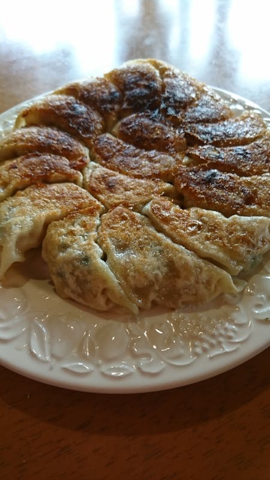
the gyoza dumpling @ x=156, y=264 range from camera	34.5 cm
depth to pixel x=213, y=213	36.3 cm
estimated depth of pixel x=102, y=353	33.0 cm
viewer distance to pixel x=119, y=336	33.7 cm
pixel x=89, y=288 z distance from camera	34.3 cm
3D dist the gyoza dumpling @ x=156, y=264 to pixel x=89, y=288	3.7 cm
